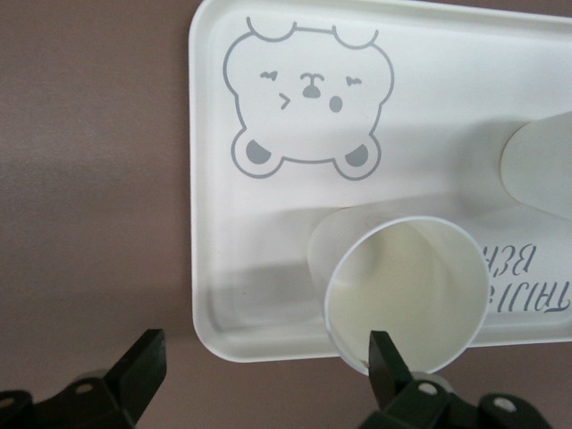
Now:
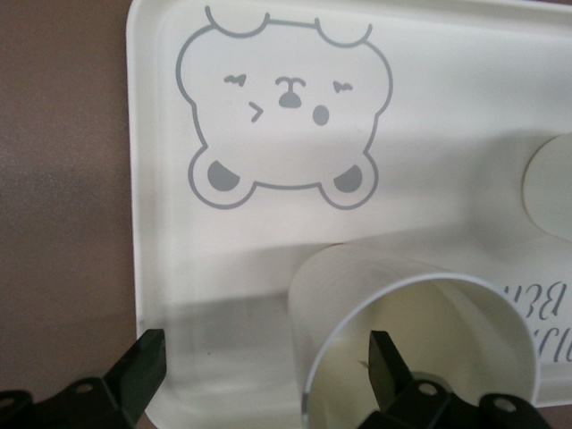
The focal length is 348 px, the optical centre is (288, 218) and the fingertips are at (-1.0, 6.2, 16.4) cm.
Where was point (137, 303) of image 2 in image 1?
[192, 252]
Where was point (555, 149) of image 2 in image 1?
[528, 133]
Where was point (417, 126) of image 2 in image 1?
[413, 113]
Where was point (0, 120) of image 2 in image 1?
[89, 107]
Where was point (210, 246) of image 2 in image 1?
[247, 207]
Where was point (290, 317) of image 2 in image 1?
[310, 264]
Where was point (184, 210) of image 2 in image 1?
[227, 178]
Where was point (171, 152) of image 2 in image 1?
[218, 132]
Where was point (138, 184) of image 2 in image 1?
[195, 159]
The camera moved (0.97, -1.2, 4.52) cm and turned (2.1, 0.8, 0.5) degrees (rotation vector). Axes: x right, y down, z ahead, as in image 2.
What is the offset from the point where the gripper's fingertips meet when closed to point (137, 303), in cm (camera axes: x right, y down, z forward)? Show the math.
Match in image 1: (192, 252)
Lens distortion: small
Without the rotation = (192, 252) rotated by (-2.1, -0.8, -0.5) degrees = (187, 266)
Shift in x = 187 - 137 = 50 px
Pixels from centre = 187 - 288 = -101 px
Depth = (focal length * move right - pixels from centre * move ahead) / shift = (348 * 0.97 - (-101) * 4.52) / 50 = (337.56 - (-456.52)) / 50 = 794.08 / 50 = 15.9 cm
Right of the camera = (x - centre x) * depth / focal length = (137 - 288) * 15.9 / 348 = -6.9 cm
Down from the camera = (y - centre y) * depth / focal length = (303 - 218) * 15.9 / 348 = 3.9 cm
Offset = (right, down, depth) - fingertips = (-6.9, 3.9, 15.9) - (-1.0, 6.2, 16.4) = (-5.9, -2.3, -0.5) cm
Between the fingers? no
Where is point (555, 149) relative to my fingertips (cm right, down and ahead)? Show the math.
Match in image 1: (528, 133)
Lens distortion: small
Without the rotation = (528, 133) rotated by (-2.1, -0.8, -0.5) degrees = (518, 145)
Shift in x = 518 - 555 = -37 px
Pixels from centre = 518 - 288 = 230 px
Depth = (focal length * move right - pixels from centre * move ahead) / shift = (348 * 0.97 - 230 * 4.52) / (-37) = (337.56 - 1039.6) / (-37) = -702.04 / (-37) = 19.0 cm
Right of the camera ≈ 14.8 cm
Down from the camera ≈ -3.8 cm
Offset = (right, down, depth) - fingertips = (14.8, -3.8, 19.0) - (-1.0, 6.2, 16.4) = (15.8, -10.0, 2.6) cm
Between the fingers? no
